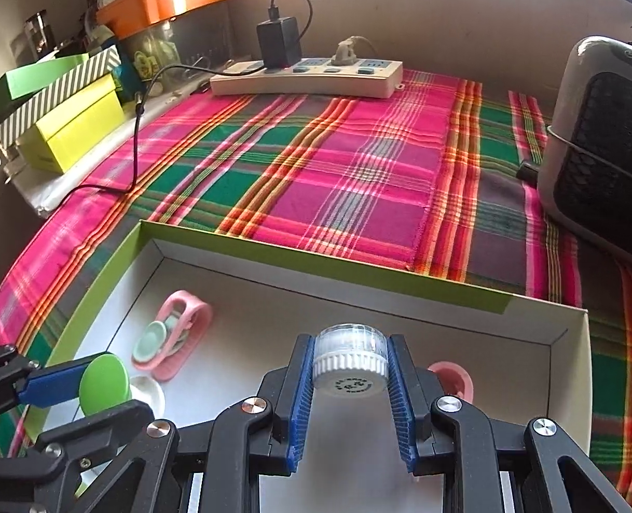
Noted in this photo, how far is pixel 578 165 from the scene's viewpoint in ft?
0.429

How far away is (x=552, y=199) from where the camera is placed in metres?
0.156

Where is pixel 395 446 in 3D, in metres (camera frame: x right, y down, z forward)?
(0.031, 0.078, 0.111)

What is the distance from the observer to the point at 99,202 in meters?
0.269

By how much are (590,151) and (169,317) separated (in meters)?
0.239

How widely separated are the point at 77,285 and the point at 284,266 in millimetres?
185

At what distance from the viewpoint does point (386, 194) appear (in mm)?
208

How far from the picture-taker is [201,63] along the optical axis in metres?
0.486

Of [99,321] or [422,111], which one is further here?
[422,111]

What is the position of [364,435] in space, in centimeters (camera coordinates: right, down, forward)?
(1.9, 7.4, 11.6)

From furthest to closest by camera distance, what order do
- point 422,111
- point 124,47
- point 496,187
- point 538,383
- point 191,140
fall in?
point 124,47 > point 191,140 > point 422,111 > point 496,187 > point 538,383

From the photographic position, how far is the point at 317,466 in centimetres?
11.1

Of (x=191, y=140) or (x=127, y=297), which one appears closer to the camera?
(x=127, y=297)

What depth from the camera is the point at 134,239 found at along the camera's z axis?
0.170 meters

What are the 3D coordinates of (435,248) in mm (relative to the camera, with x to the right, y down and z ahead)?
(67, -5, 173)

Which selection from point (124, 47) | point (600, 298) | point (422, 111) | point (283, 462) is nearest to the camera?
point (283, 462)

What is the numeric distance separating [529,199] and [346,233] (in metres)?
0.134

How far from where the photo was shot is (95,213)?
259 millimetres

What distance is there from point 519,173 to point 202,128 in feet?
1.041

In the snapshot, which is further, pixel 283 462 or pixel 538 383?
pixel 538 383

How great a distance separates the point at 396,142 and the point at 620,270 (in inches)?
7.89

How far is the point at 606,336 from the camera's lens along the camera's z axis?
0.117m

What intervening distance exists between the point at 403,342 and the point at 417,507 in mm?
70
